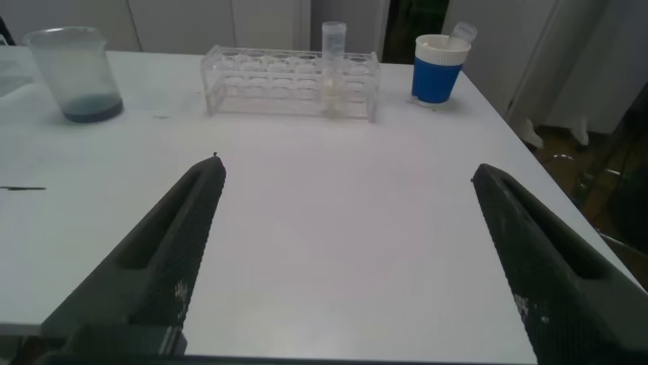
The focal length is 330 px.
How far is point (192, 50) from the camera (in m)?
1.353
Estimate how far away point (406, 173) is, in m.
0.374
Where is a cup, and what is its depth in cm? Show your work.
Pixel: (439, 59)
Edges: (437, 103), (444, 36)
Size in the image = √((444 − 437)² + (103 − 36)²) = 67 px
True size ≈ 10.2 cm
Depth = focal length × true size ÷ size in the image = 330 × 10.2 ÷ 67 = 50.2 cm
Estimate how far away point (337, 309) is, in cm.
24.2
